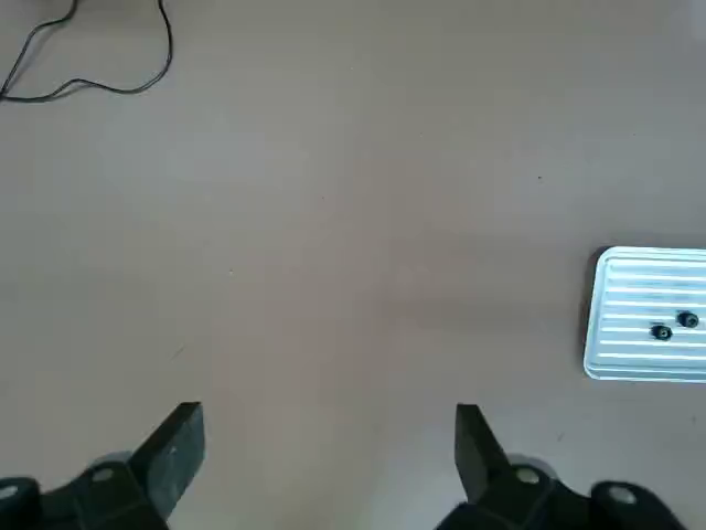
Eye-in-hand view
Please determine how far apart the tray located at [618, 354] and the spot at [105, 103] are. Around 31.8 in, point to point.
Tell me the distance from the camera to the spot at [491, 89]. About 22.5 in from the camera.
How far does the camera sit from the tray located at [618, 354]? Looks like 24.7 in.
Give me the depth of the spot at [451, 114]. Somewhere near 22.7 in.
